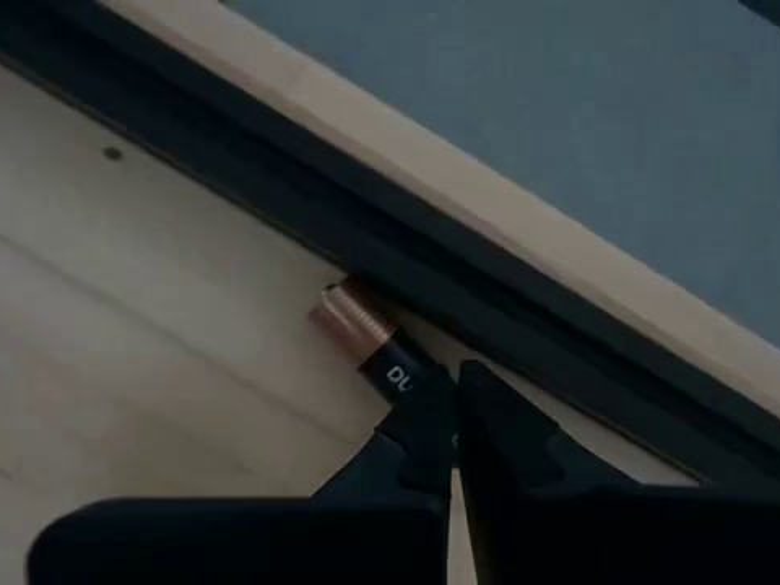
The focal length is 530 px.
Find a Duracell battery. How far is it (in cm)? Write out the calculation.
Position in the image: (389, 356)
Edge pixels: (351, 358), (389, 320)
Apparent span = sqrt((389 - 351)^2 + (358 - 320)^2) = 54 px
True span: about 1.2 cm
Depth = focal length * true span / apparent span = 530 * 1.2 / 54 = 11.8 cm
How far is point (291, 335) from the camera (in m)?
0.124
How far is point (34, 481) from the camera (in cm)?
11.7
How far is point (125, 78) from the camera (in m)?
0.111
